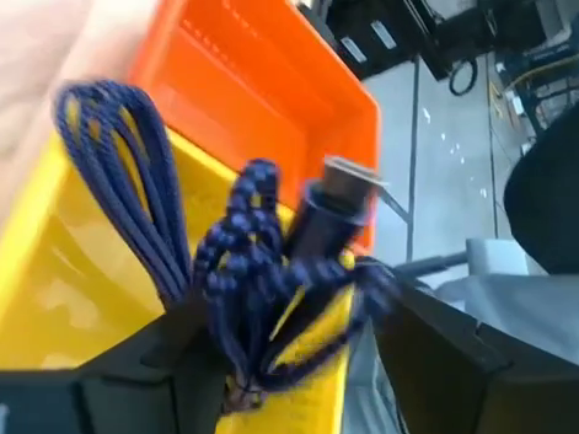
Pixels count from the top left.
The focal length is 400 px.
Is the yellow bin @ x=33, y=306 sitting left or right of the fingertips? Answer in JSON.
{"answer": "left"}
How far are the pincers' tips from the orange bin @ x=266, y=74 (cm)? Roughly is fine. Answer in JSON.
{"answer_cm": 18}
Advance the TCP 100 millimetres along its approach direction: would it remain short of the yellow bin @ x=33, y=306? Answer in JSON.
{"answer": false}
